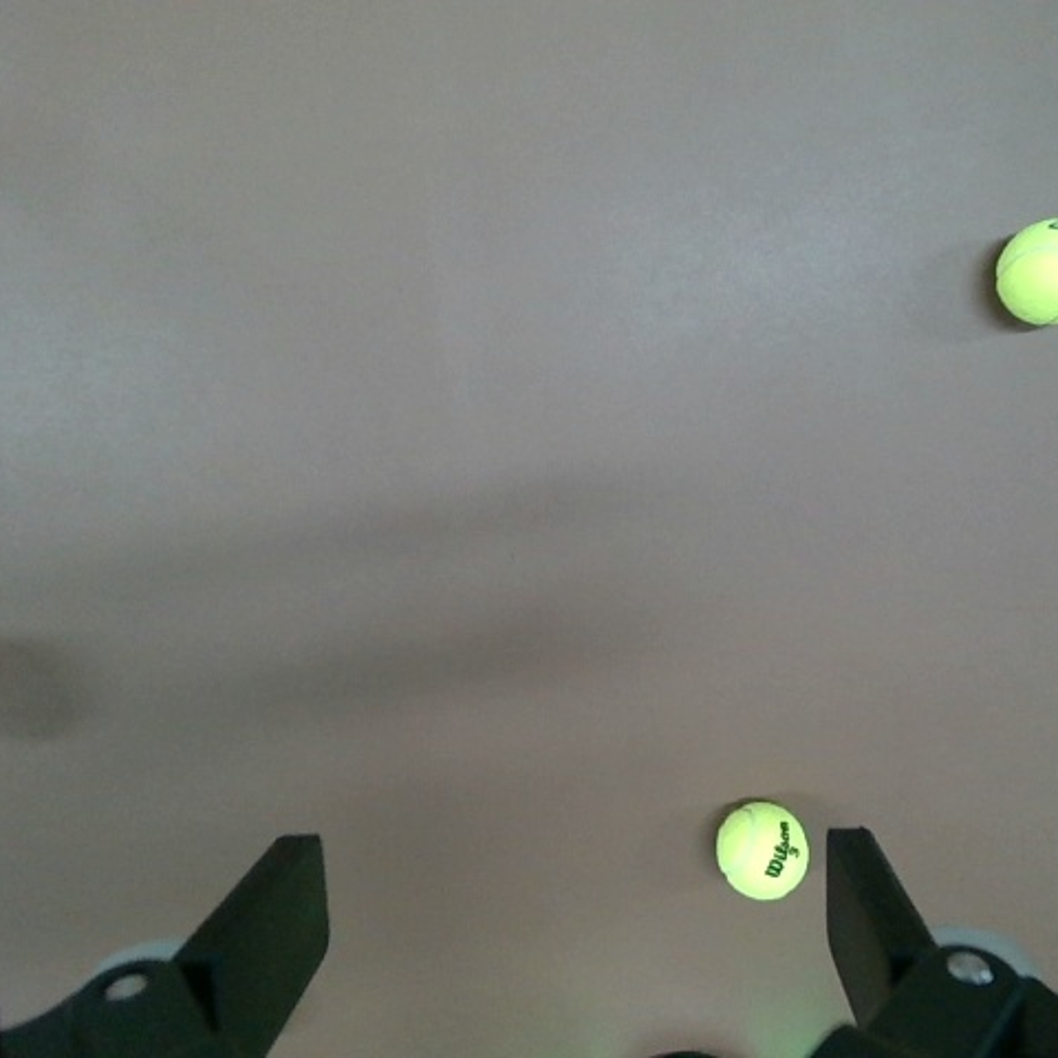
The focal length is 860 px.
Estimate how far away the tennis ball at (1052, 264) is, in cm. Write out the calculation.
True size ≈ 6.5 cm
Opposite edges: (1052, 219), (1052, 322)
Size in pixels = 322 − 219 = 103 px
Depth = focal length × true size ÷ size in pixels = 860 × 6.5 ÷ 103 = 54.3 cm
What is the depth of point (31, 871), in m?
0.682
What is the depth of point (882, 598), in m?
0.636
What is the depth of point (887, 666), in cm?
64.6
